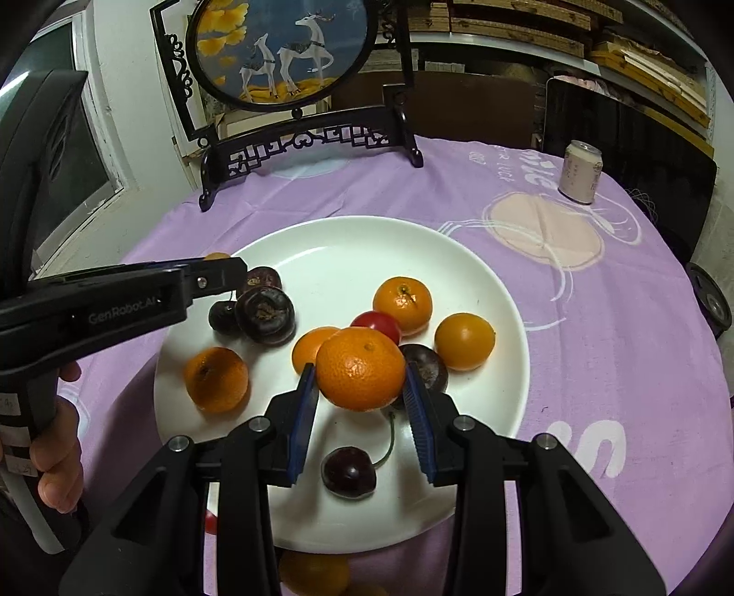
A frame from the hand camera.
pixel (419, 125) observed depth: 93.3 cm.
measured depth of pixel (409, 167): 42.4 cm.
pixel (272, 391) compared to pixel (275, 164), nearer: Pixel (272, 391).
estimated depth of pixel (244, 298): 19.2 cm.
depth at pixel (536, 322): 19.6 cm.
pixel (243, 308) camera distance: 18.8 cm.
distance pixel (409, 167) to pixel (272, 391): 39.8 cm.
